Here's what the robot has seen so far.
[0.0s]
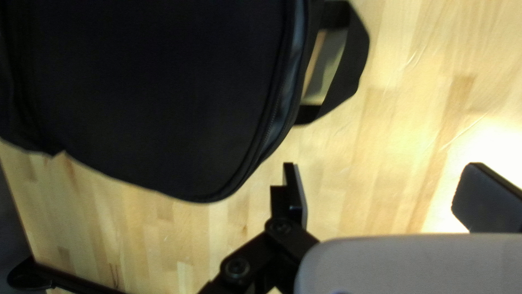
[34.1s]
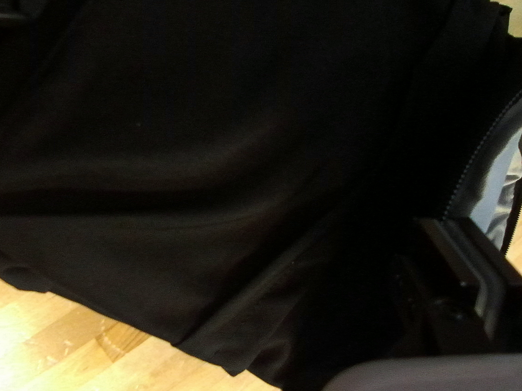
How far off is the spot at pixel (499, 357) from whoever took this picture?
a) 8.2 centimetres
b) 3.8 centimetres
a) 8.2 centimetres
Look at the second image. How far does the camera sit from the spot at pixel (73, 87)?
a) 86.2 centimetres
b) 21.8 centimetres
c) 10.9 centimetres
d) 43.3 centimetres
b) 21.8 centimetres
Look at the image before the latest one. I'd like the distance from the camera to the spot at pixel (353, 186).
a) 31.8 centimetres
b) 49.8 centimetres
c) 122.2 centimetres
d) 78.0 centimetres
a) 31.8 centimetres
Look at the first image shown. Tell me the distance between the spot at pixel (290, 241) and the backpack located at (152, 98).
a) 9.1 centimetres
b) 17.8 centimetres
b) 17.8 centimetres
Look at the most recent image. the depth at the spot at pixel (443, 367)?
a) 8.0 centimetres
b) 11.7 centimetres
a) 8.0 centimetres
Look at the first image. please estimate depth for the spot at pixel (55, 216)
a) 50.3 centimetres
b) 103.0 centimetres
a) 50.3 centimetres
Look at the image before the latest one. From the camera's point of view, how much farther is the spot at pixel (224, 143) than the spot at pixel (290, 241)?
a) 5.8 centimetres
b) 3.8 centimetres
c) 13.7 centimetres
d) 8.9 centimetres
c) 13.7 centimetres
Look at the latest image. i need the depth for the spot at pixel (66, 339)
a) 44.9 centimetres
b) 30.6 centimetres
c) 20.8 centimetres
b) 30.6 centimetres
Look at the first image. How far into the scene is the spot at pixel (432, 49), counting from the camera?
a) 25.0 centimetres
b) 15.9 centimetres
a) 25.0 centimetres
